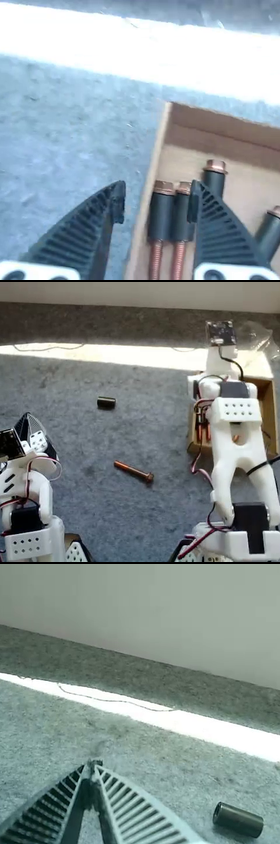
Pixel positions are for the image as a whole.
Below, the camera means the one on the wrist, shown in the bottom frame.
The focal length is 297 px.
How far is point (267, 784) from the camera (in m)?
0.290
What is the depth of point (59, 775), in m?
0.267
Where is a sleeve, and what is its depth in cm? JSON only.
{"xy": [238, 819], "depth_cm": 23.8}
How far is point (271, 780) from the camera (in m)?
0.295
